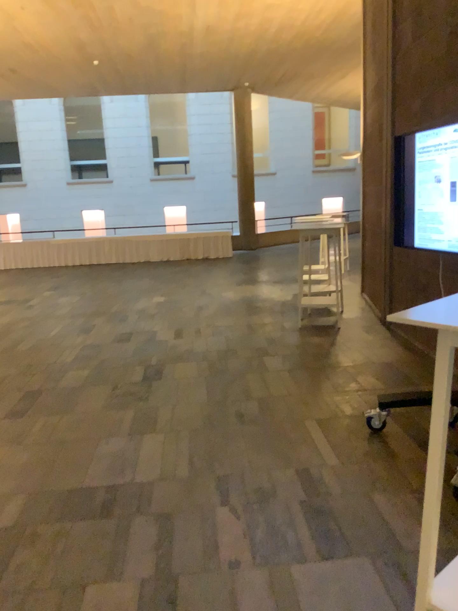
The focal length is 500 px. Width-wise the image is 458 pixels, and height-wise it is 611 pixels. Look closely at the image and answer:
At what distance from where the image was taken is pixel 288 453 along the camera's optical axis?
120 inches

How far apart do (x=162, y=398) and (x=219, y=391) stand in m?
0.46

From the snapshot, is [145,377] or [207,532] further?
[145,377]

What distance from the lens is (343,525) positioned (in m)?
2.34

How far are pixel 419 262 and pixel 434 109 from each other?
1346 millimetres

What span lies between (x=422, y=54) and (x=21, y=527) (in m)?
4.44

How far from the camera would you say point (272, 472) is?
2840 mm

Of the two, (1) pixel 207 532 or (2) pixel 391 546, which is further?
(1) pixel 207 532

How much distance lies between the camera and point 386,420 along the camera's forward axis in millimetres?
3297

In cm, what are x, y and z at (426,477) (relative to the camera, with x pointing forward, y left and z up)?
(143, -56, -51)

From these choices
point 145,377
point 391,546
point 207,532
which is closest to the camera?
point 391,546

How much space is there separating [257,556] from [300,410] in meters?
1.54

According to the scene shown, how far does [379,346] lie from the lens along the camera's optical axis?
499 cm

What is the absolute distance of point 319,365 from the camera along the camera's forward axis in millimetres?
4559

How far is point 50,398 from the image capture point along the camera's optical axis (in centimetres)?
407

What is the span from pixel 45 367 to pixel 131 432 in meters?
1.79

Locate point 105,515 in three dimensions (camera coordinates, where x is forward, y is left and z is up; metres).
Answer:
(2.53, 0.62, -1.09)

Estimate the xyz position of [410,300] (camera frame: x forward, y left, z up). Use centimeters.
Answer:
(490, -177, -2)

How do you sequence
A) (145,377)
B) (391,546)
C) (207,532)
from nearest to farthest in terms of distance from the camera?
(391,546) → (207,532) → (145,377)

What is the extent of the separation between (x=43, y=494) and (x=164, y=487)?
66 centimetres

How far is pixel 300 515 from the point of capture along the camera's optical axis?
2.43 meters

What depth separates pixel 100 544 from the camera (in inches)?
91.0
